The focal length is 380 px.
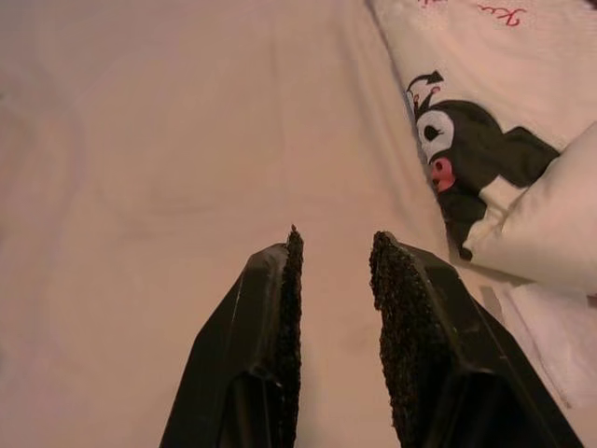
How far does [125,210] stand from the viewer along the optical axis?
0.43 m

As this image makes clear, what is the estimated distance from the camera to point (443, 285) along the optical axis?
0.241 ft

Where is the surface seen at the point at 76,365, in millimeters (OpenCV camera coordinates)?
(-206, 132, 344)

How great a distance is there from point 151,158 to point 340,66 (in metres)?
0.29

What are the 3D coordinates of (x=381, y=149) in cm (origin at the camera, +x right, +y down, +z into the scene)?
(9.7, -8.5, 45.5)

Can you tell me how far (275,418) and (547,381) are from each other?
333mm

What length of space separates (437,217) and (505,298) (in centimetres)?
10.3

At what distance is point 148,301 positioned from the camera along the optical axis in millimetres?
372

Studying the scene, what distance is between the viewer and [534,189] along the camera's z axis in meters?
0.34

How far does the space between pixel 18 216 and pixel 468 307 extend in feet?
1.69

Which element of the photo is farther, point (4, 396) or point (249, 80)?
point (249, 80)

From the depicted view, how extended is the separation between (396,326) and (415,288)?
1.4 cm

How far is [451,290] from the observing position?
0.07 metres

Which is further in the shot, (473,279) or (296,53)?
(296,53)

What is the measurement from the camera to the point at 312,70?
54.4 centimetres

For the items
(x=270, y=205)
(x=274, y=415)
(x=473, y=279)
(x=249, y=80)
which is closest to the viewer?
(x=274, y=415)

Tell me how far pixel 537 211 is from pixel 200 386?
339 millimetres

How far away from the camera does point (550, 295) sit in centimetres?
33.6

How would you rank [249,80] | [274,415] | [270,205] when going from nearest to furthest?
[274,415] < [270,205] < [249,80]

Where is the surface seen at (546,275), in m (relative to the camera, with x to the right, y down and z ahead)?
(0.209, 0.047, 0.323)

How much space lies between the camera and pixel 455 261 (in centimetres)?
37.2

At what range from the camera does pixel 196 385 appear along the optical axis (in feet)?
0.20
